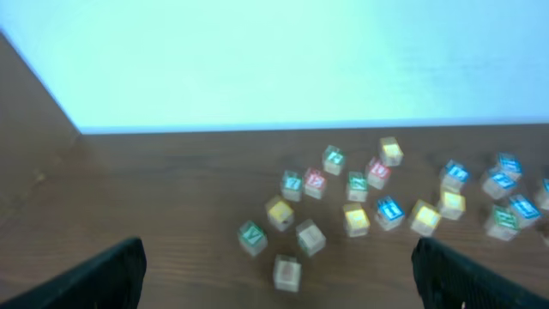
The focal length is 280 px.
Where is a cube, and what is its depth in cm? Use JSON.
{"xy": [311, 239], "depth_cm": 41.7}
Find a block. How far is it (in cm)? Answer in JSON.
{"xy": [252, 239], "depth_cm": 42.5}
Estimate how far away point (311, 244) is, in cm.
41.3
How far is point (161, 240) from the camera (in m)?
0.47
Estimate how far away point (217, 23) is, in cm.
49.4
